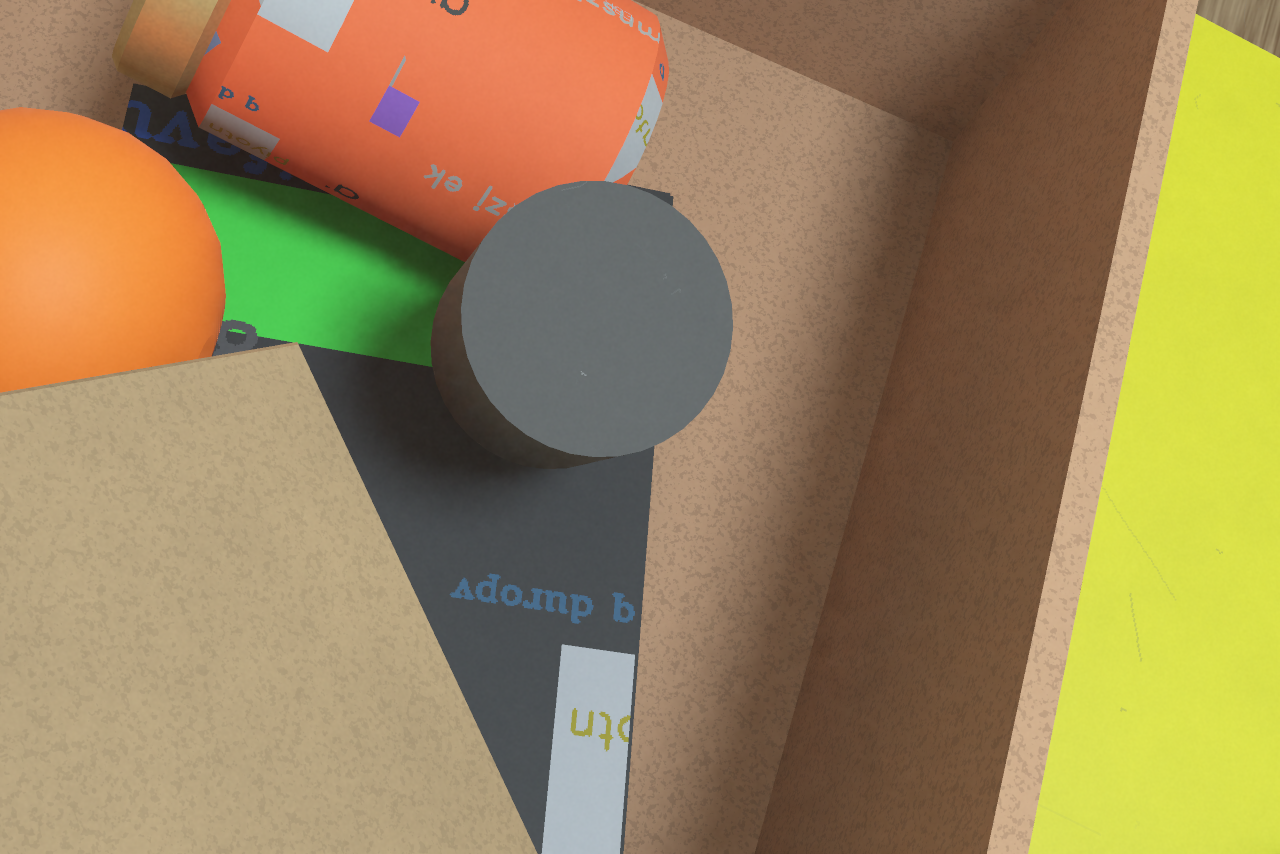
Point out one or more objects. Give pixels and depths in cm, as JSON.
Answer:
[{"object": "cylinder", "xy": [582, 327], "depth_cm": 26.6}]

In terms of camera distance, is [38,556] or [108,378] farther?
[108,378]

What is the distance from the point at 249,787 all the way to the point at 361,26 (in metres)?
0.14

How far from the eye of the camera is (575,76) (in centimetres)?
30.3

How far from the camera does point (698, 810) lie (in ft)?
1.10

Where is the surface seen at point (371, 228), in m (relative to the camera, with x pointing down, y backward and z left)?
(-0.044, -0.353, 0.060)

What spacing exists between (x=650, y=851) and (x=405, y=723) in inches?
3.97

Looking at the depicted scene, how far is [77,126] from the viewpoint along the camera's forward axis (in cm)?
27.8

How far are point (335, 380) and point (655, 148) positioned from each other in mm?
108

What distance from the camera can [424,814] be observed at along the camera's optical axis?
24.0 centimetres

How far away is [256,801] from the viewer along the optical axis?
0.22 metres

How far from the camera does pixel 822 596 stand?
1.182 feet

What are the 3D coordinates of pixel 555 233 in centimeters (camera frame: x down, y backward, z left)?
(-3.3, -26.6, 1.4)

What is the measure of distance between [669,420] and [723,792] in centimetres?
10.5

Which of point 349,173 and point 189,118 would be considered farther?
point 189,118

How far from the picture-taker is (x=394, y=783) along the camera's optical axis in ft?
0.78

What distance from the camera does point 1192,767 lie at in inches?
14.62

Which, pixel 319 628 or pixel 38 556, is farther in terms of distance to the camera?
pixel 319 628
